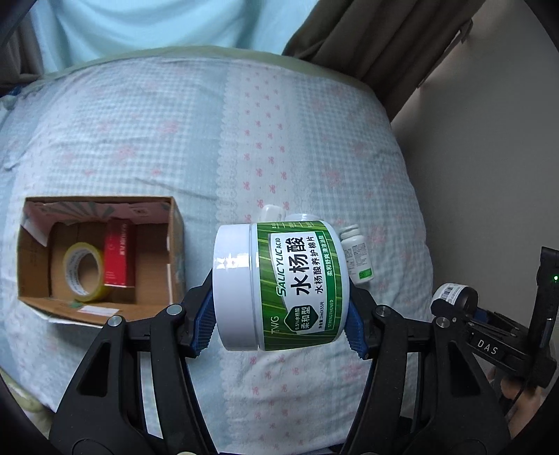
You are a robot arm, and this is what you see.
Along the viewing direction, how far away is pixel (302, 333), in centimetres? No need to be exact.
Depth: 8 centimetres.
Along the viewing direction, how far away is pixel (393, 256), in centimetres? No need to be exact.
Depth: 42 centimetres.
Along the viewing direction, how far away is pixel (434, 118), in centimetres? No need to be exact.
Depth: 56 centimetres.
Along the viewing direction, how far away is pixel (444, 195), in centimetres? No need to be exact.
Depth: 56 centimetres.
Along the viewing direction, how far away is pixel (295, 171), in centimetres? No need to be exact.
Depth: 43 centimetres.
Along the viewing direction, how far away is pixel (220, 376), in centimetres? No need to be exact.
Depth: 27 centimetres.
